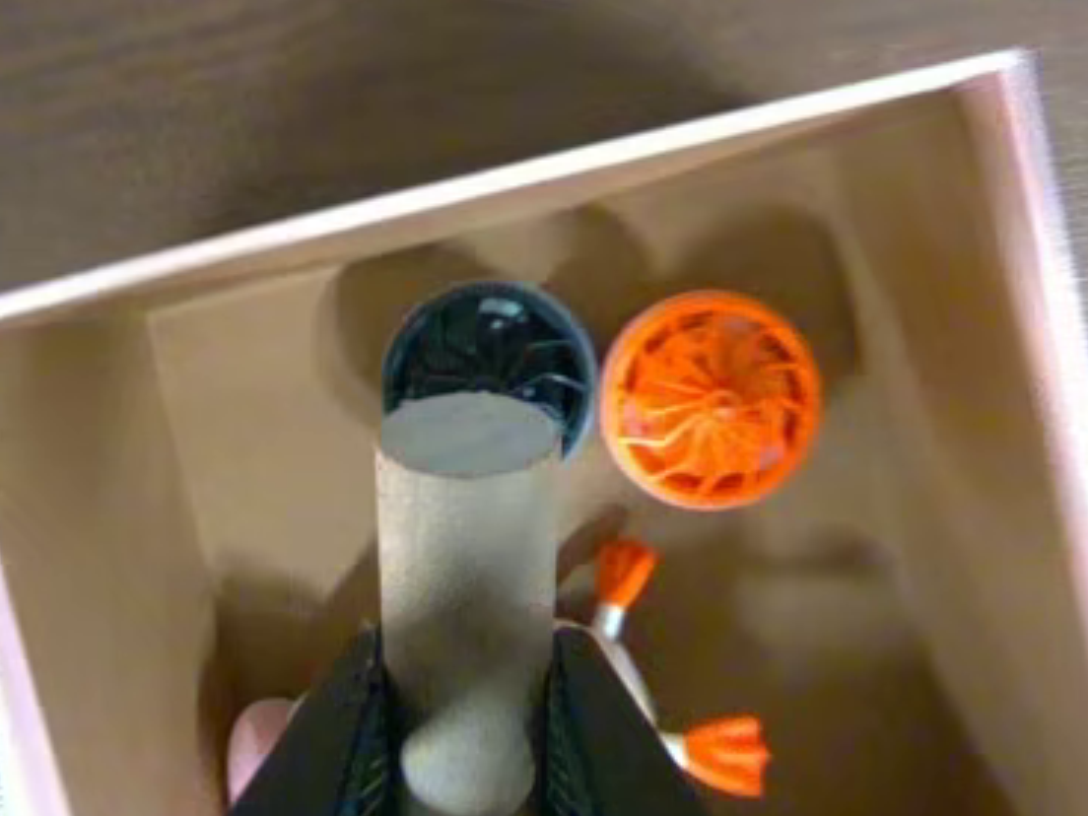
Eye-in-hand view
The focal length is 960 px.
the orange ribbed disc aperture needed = 52 mm.
